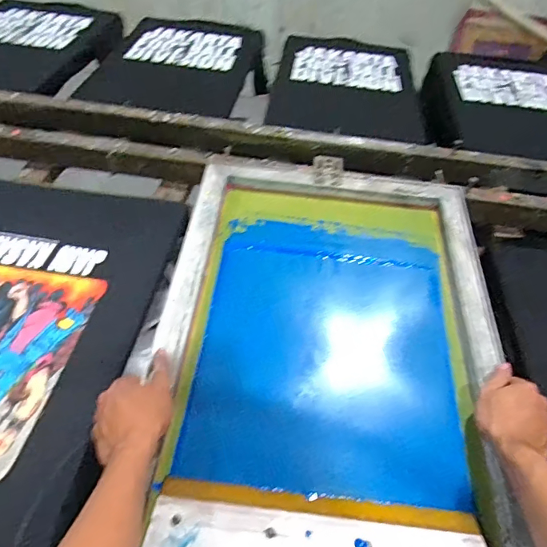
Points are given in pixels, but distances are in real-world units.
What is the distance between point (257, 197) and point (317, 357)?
306mm

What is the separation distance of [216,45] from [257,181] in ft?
2.479

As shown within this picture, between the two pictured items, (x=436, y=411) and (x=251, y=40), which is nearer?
(x=436, y=411)

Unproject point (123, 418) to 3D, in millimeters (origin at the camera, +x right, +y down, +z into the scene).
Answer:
(-166, 161, 494)

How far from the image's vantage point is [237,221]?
2.547 ft

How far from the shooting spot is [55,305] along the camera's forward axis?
2.212ft

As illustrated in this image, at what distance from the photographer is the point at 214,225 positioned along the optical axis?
2.447 ft

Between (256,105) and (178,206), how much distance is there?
0.441 meters

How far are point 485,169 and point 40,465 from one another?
37.45 inches

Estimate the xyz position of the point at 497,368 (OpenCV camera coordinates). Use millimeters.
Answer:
(297, 126, 590)

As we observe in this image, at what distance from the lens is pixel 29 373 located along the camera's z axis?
1.967 ft

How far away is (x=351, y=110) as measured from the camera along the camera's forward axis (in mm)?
1283

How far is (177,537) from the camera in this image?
447 mm

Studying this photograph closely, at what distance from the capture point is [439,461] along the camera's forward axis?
21.80 inches

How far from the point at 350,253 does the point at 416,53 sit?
2054 millimetres

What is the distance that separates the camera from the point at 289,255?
766mm

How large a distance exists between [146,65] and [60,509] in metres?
1.191

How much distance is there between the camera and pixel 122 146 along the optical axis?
927mm

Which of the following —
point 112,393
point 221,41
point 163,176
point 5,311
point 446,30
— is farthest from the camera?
point 446,30

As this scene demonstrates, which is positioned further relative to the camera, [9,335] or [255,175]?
[255,175]

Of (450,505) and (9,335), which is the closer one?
(450,505)

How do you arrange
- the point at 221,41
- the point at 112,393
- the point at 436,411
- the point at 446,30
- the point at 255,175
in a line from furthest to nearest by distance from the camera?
the point at 446,30
the point at 221,41
the point at 255,175
the point at 436,411
the point at 112,393

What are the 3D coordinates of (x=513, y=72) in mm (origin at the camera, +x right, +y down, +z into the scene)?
(719, -604, 1338)
